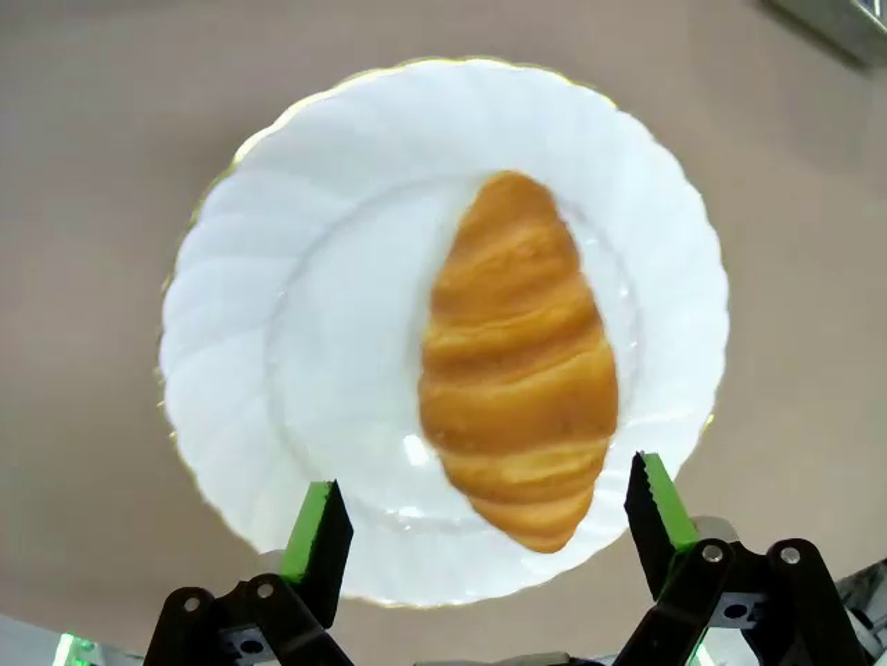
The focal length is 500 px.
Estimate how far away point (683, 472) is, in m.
0.23
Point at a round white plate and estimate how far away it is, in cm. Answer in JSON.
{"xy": [279, 348], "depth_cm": 16.9}
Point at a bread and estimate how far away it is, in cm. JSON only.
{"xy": [520, 361], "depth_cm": 14.8}
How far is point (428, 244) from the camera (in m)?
0.17
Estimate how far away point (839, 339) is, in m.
0.23
